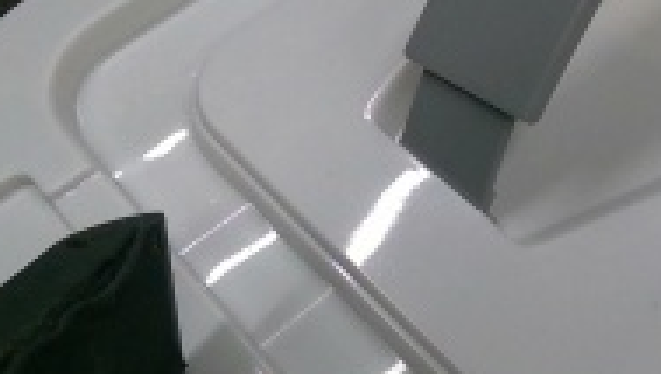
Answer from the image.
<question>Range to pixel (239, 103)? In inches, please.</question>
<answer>6.9 inches</answer>
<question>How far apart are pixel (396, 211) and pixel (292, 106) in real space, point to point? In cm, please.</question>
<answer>4.1 centimetres</answer>
